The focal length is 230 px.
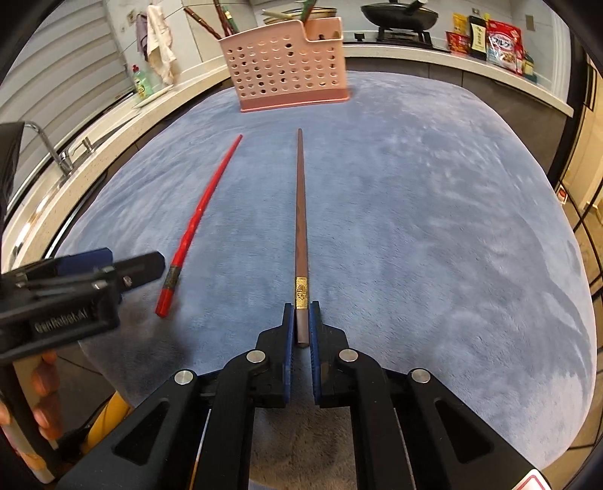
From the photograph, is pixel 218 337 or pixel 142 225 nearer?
pixel 218 337

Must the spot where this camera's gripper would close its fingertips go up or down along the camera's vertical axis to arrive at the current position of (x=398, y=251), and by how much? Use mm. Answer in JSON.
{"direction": "up", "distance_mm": 38}

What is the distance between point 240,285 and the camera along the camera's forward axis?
0.143 m

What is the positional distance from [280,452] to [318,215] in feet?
0.496

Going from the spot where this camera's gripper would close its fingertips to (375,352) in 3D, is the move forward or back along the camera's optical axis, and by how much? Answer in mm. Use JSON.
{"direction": "back", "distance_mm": 22}

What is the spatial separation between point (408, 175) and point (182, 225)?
0.201 meters

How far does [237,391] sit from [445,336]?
106 mm

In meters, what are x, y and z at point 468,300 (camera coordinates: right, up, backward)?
(0.097, -0.028, -0.111)

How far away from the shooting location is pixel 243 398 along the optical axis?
55 mm

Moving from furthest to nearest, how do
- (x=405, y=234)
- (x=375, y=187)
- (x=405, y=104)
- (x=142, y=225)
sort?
(x=405, y=104)
(x=142, y=225)
(x=375, y=187)
(x=405, y=234)

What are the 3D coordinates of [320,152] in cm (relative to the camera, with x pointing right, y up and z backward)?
(1.8, 9.8, -21.4)

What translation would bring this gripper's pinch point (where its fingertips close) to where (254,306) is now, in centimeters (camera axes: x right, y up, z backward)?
(-3.0, 0.5, -0.4)

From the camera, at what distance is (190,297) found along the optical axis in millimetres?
144

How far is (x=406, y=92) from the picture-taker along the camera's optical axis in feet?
1.008

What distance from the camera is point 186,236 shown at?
0.566ft

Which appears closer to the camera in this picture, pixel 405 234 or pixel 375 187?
pixel 405 234

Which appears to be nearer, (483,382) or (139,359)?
(483,382)

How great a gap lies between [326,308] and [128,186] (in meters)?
0.343

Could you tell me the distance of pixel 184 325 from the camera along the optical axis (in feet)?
0.433

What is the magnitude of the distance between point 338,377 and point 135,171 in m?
0.411

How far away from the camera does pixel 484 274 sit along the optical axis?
0.117 metres

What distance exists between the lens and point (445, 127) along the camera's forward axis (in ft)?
0.727

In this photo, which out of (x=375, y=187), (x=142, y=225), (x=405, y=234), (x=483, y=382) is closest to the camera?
(x=483, y=382)

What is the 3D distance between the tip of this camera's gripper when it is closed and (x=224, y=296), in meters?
0.052

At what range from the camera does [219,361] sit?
116 mm

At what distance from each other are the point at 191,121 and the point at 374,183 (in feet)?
1.330

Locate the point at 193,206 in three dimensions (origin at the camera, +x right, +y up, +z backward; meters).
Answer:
(-0.104, 0.044, -0.201)
